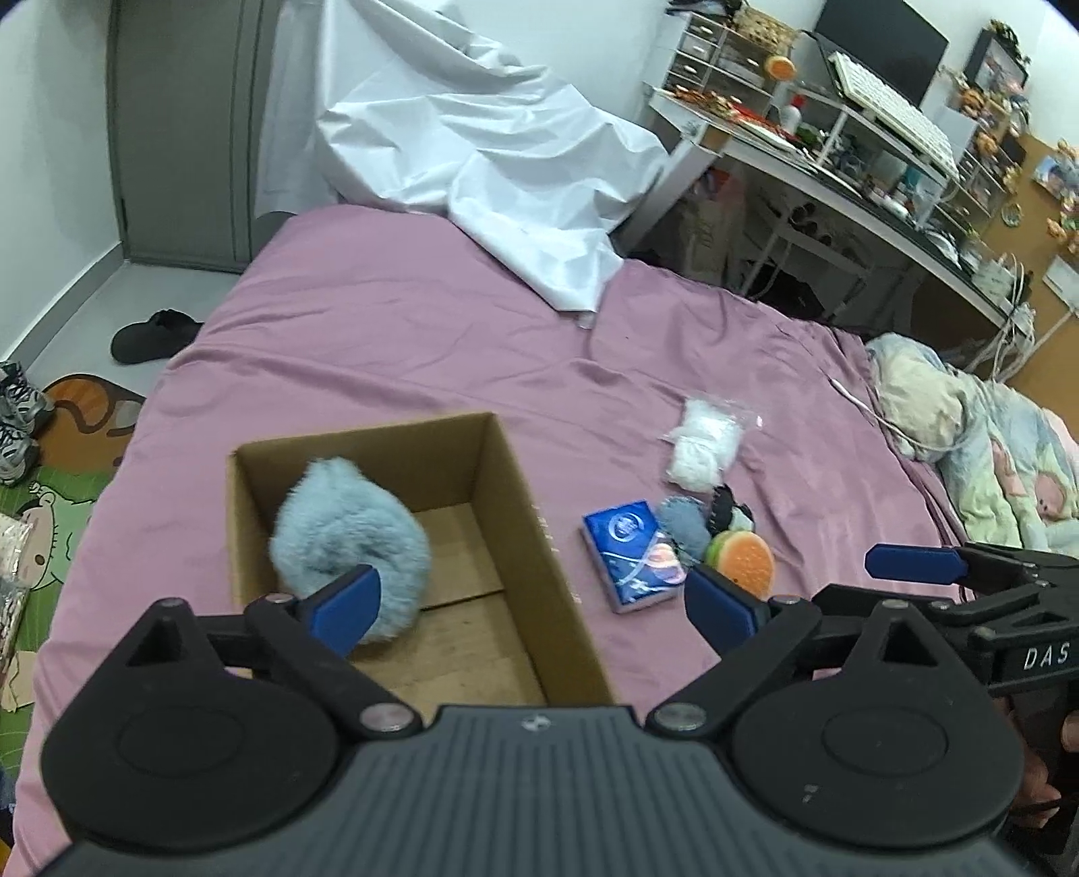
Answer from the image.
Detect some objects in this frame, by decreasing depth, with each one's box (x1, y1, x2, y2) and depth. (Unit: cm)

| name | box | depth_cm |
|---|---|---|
| small black object | [111, 310, 203, 364] | 91.6 |
| white plastic sheet | [256, 0, 666, 312] | 60.8 |
| white plastic-wrapped item | [664, 398, 763, 493] | 43.1 |
| grey-blue fuzzy ball | [655, 496, 711, 562] | 37.7 |
| small black object | [705, 485, 754, 537] | 37.2 |
| blue and white box | [583, 501, 686, 613] | 33.4 |
| cardboard box | [227, 414, 613, 719] | 31.2 |
| light blue plush toy | [269, 458, 431, 643] | 23.7 |

